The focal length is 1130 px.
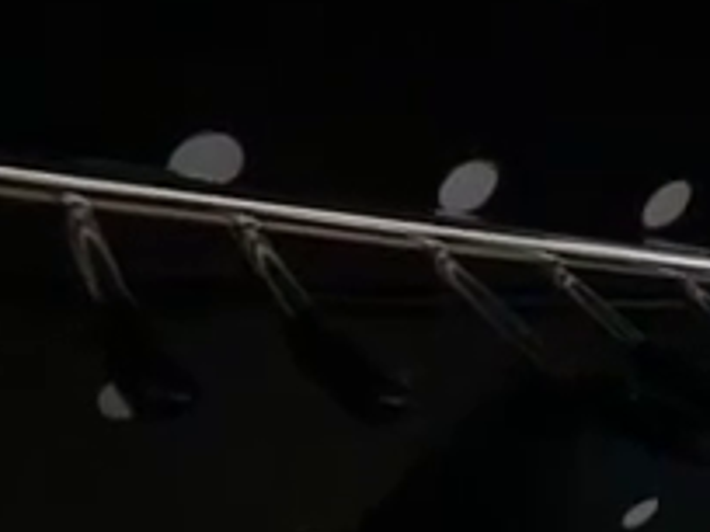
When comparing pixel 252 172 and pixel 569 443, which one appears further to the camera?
pixel 252 172

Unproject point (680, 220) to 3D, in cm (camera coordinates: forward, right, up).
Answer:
(13.9, 4.2, 0.6)

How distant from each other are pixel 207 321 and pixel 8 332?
0.019 meters

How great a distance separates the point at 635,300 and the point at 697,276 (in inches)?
0.42

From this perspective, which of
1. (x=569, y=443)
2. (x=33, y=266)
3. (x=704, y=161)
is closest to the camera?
(x=569, y=443)

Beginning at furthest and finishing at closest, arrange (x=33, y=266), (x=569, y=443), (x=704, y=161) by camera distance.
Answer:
(x=704, y=161) > (x=33, y=266) > (x=569, y=443)

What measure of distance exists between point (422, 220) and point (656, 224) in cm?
3.3

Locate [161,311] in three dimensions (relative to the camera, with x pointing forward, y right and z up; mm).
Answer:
(117, -18, -4)

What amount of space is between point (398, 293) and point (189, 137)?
0.108ft

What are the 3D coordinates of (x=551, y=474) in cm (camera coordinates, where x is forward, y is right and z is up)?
(7.6, 1.3, -1.4)

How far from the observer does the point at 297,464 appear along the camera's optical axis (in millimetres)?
139

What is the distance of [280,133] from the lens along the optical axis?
11.1 centimetres

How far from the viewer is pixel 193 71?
0.104 m

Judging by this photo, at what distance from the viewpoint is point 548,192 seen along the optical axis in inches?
5.06

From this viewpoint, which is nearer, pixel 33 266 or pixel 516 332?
pixel 33 266

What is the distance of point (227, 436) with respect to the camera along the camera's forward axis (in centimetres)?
13.2

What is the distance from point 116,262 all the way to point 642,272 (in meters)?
0.067

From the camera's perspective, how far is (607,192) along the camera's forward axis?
5.19 inches

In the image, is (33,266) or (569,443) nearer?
(569,443)

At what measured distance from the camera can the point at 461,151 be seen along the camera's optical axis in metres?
0.121

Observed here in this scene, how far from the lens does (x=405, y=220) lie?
0.124 m

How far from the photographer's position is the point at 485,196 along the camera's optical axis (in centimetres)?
12.6
